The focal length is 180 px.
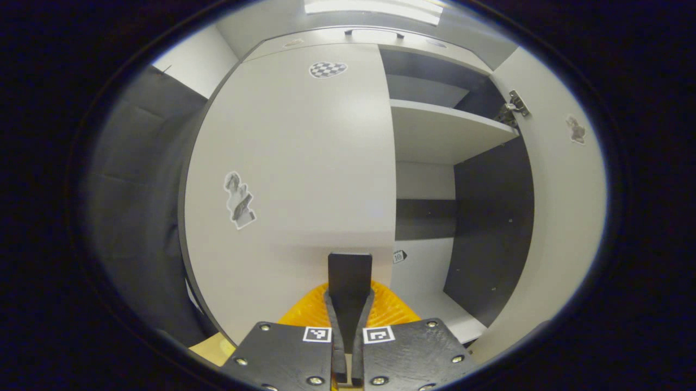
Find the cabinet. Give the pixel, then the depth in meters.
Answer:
[290,166], 0.154 meters

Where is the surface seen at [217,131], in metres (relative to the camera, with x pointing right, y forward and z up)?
(-0.166, 0.159, 0.097)

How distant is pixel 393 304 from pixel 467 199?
392mm

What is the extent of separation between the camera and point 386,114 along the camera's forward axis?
156 millimetres

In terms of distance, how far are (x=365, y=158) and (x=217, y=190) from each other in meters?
0.164

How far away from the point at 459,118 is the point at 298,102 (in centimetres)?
20.9

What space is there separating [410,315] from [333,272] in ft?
0.206

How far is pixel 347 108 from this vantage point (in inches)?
6.20

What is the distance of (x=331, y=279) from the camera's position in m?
0.111

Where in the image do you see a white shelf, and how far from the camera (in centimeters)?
(440, 130), 22.4 centimeters

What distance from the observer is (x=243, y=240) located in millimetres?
149

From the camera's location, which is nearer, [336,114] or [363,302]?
[363,302]

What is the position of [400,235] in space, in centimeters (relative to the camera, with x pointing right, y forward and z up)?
(13.6, 42.5, -10.9)

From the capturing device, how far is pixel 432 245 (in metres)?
0.423

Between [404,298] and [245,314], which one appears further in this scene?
[404,298]

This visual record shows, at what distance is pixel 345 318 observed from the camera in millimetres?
101

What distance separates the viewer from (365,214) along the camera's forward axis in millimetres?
150

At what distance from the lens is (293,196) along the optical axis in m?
0.152

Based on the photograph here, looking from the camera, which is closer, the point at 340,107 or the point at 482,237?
the point at 340,107
